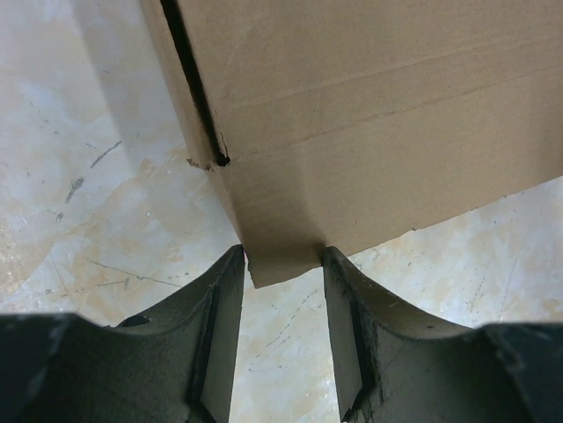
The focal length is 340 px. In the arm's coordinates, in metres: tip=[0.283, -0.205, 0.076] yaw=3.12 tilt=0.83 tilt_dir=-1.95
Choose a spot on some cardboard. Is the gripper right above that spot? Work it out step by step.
Cardboard: at (368, 121)
Where the gripper would land: (288, 256)
Gap right in the image ≈ 0.030 m
Gap up in the image ≈ 0.057 m
Image right, in the arm's axes = (cos(yaw), sin(yaw)) = (cos(3.12), sin(3.12)) = (-1.000, 0.022)
Image up, in the arm's axes = (-sin(yaw), cos(yaw)) = (-0.022, -1.000)
Move = gap right × image right + gap up × image up = 0.030 × (-1.000, 0.022) + 0.057 × (-0.022, -1.000) = (-0.031, -0.056) m
Target = tip + move = (0.283, -0.205) + (-0.031, -0.056) = (0.252, -0.261) m
Distance to move = √((-0.031)² + (-0.056)²) = 0.064 m
Lined up (within 0.02 m)? 0.064 ≥ 0.02, so no
